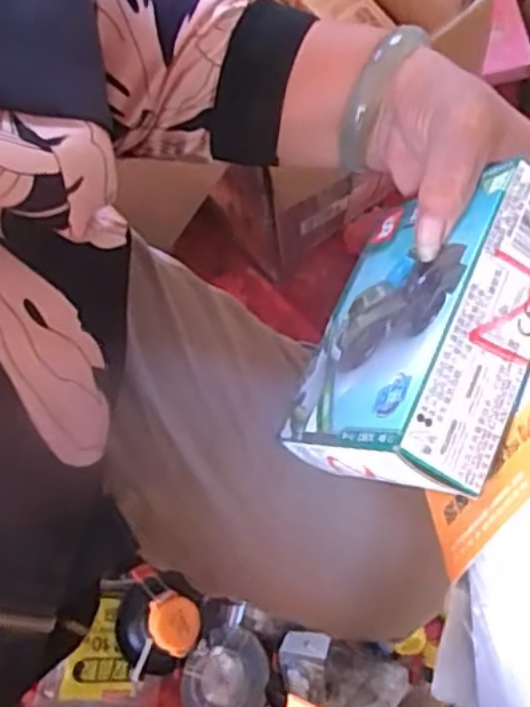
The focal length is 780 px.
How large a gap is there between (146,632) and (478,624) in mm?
554

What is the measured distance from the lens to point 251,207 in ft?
2.201

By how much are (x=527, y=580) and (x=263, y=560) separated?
0.153m

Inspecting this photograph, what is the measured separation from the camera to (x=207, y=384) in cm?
40.3

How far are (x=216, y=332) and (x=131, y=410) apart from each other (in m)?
0.062

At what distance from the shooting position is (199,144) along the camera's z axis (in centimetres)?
40.0

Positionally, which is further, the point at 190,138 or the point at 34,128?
the point at 190,138

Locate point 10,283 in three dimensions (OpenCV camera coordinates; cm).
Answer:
(-8.9, -2.5, 27.4)

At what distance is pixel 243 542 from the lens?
1.272 ft

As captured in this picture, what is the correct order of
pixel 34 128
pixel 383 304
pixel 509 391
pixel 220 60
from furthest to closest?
pixel 220 60, pixel 383 304, pixel 509 391, pixel 34 128

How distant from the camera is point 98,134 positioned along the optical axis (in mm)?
266

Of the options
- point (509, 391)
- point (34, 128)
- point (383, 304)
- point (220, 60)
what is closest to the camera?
point (34, 128)

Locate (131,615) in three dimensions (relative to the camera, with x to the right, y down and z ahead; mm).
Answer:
(-128, 250, 777)

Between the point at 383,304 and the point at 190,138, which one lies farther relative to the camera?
the point at 190,138

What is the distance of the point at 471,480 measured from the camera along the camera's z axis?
27.4 cm

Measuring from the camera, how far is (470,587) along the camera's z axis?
281 millimetres

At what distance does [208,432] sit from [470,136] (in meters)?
0.190

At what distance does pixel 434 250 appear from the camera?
308mm

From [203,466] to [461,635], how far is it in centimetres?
15.7

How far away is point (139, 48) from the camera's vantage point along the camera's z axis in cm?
37.0

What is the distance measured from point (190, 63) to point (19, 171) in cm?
16.2

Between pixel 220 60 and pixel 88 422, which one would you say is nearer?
pixel 88 422

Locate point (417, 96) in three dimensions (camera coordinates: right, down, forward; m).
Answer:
(0.066, -0.112, 0.328)
